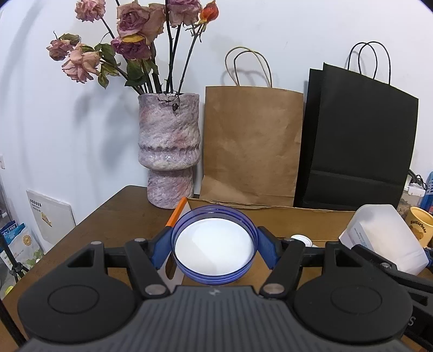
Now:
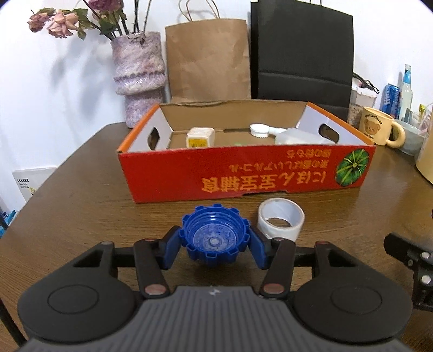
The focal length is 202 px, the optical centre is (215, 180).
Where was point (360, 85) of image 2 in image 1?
[411, 181]
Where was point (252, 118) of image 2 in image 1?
[295, 227]
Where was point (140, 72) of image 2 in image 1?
[168, 147]
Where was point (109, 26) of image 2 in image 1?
[138, 76]
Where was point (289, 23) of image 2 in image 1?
[354, 108]
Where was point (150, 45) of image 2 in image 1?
[184, 112]
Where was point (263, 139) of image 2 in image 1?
hidden
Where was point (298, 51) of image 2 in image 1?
[359, 145]
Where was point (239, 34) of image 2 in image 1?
[294, 113]
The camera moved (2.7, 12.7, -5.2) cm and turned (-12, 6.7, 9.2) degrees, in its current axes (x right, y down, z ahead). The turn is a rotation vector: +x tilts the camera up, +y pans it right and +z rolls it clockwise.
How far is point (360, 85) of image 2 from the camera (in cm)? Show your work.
Same point in image 1: (411, 181)
Lens distortion: too large to triangulate
Estimated depth: about 41.9 cm
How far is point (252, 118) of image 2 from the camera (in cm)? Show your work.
Same point in image 1: (295, 227)
Lens distortion: too large to triangulate
Estimated depth: about 42.3 cm
